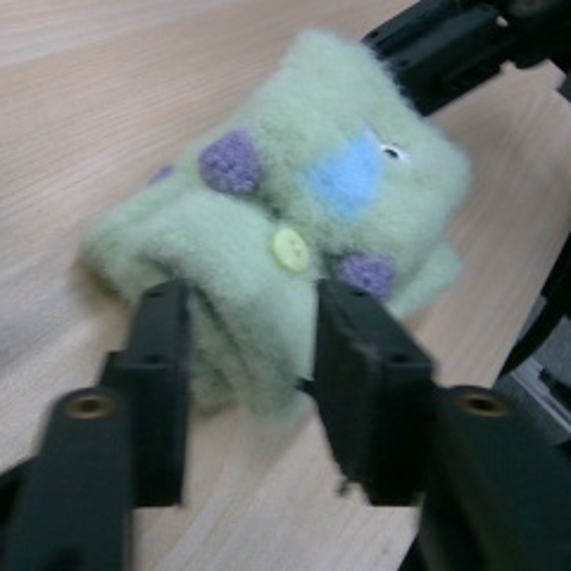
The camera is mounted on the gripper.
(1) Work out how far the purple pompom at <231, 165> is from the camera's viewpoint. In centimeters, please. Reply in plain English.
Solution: Measured from the camera, the purple pompom at <231, 165> is 13.2 centimeters away.
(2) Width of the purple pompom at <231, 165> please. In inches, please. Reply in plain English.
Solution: The purple pompom at <231, 165> is roughly 0.6 inches across.
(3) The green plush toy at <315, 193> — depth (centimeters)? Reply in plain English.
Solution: Looking through the camera, the green plush toy at <315, 193> is about 13.3 centimeters away.
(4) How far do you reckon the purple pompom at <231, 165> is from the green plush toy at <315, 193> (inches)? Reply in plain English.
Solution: Going straight from the purple pompom at <231, 165> to the green plush toy at <315, 193> covers 0.9 inches.
